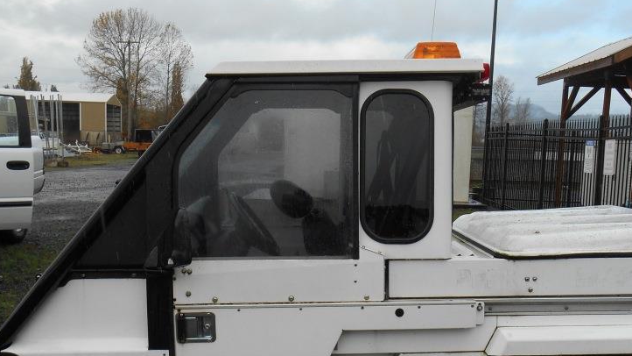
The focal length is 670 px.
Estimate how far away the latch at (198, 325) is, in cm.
254.8
